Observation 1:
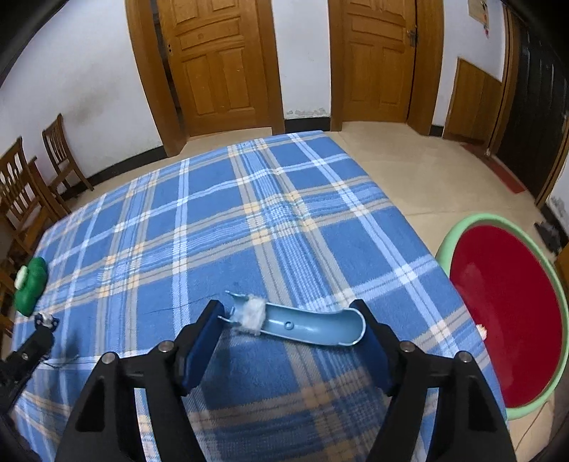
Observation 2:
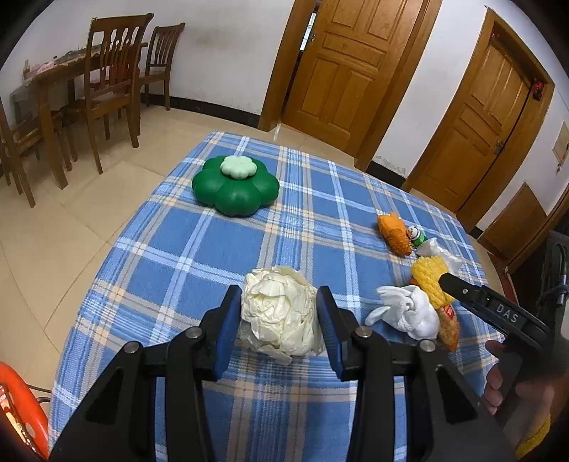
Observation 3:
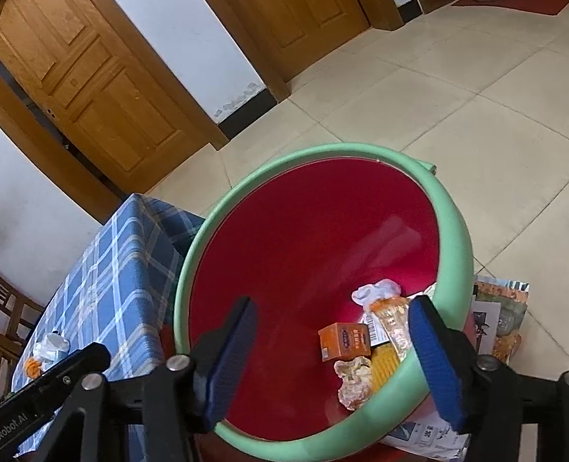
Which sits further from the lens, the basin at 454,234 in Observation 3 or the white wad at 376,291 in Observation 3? The white wad, I'd say.
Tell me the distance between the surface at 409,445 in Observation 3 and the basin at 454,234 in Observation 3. Best guess: 0.30m.
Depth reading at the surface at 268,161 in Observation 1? 0.24m, roughly.
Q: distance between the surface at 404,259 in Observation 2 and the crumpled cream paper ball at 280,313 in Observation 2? Looks like 0.21m.
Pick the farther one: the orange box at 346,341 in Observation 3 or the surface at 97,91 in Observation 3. The surface at 97,91 in Observation 3 is further away.
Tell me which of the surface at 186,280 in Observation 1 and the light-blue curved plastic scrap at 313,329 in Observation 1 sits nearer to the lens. That would be the light-blue curved plastic scrap at 313,329 in Observation 1.
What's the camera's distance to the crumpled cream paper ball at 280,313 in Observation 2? Roughly 0.10m.
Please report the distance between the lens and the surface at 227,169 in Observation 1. Somewhere near 0.24m.
